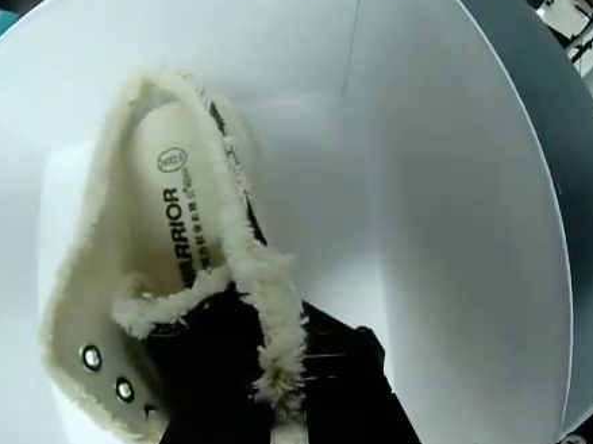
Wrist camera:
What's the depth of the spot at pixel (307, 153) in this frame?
Around 0.188m.

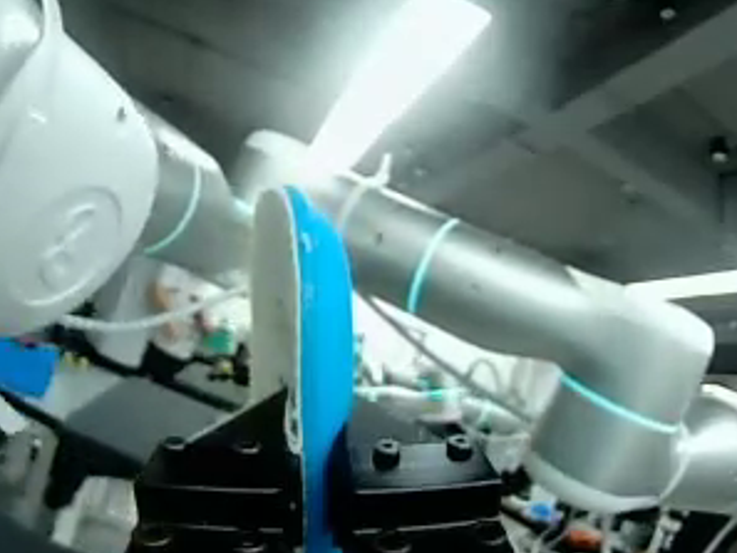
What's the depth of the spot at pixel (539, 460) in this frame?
Around 0.408m.

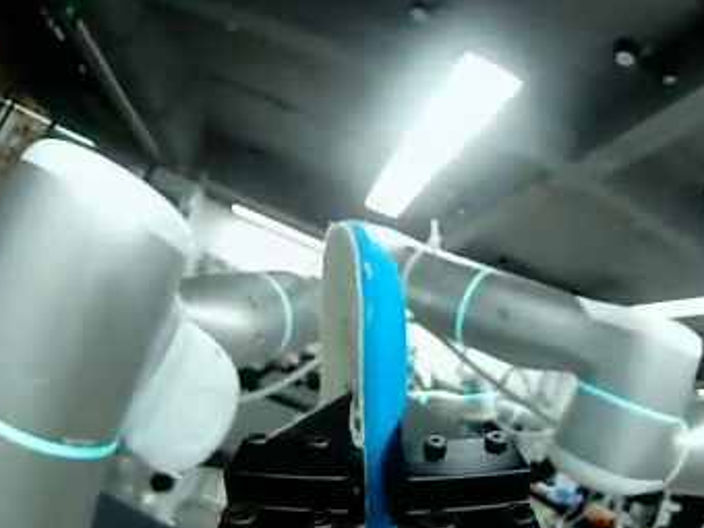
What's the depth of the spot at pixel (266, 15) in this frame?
Around 2.808m.

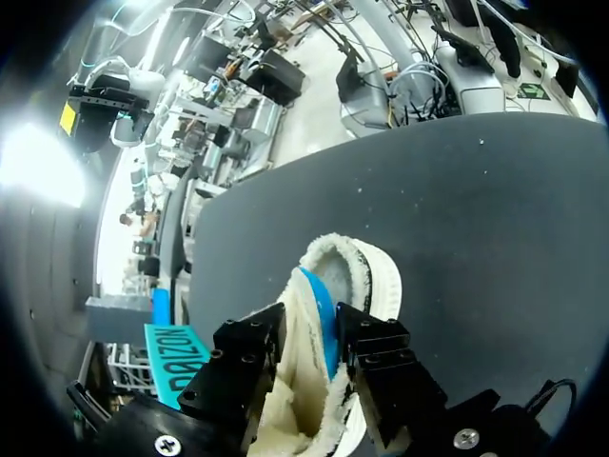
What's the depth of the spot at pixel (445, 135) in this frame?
Around 0.133m.

